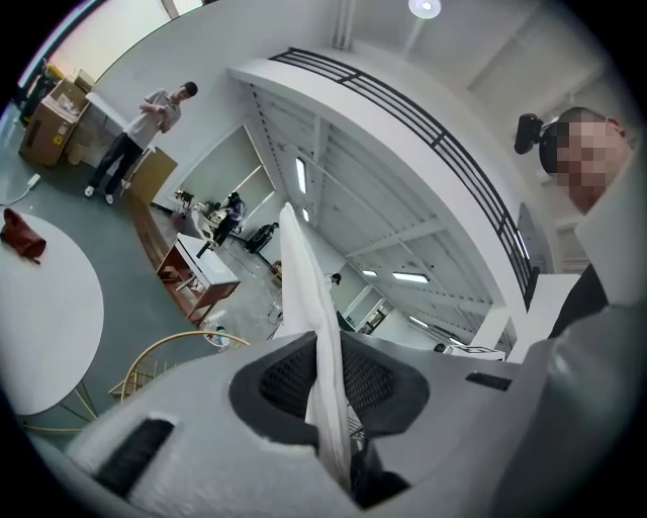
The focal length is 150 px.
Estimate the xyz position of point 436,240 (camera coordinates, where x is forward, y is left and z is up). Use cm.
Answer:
(196.7, -168.0, 27.3)

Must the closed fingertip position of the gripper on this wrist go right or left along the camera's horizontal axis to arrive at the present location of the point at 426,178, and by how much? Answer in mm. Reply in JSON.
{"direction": "right", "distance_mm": 944}

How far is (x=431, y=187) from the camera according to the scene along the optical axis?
1162mm

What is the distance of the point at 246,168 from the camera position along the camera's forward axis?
3.795m

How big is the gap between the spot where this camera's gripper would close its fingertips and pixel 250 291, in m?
3.655

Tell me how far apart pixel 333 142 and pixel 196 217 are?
3.167 meters

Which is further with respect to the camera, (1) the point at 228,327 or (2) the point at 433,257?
(2) the point at 433,257

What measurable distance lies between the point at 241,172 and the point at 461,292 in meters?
6.098

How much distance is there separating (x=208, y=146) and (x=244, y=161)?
1.368 meters

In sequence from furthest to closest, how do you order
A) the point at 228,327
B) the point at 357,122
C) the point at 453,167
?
the point at 228,327 > the point at 453,167 > the point at 357,122

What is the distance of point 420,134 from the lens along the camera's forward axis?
138.1 cm

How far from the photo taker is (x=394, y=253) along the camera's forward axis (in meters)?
3.379

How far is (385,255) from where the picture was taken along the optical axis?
3862mm

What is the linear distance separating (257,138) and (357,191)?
294.8 centimetres

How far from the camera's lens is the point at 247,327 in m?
2.211

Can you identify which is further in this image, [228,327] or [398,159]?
[228,327]

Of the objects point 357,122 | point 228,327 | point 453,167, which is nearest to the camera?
point 357,122

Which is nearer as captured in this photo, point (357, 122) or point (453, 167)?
point (357, 122)

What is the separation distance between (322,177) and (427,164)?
7.333 ft

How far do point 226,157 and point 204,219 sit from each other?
1.618 meters

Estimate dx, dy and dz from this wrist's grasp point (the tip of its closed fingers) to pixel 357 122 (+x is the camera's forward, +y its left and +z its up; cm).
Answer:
(105.6, -32.0, 136.0)

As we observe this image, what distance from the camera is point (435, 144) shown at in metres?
1.394

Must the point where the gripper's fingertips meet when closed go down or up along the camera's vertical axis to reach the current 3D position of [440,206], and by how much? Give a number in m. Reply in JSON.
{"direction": "up", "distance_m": 0.555}

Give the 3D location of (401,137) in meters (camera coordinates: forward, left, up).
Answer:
(1.182, -0.780, 1.209)

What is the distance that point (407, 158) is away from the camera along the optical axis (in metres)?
1.167

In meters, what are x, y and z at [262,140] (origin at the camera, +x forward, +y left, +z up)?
(3.234, 1.582, 3.086)

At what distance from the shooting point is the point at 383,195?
216.2cm
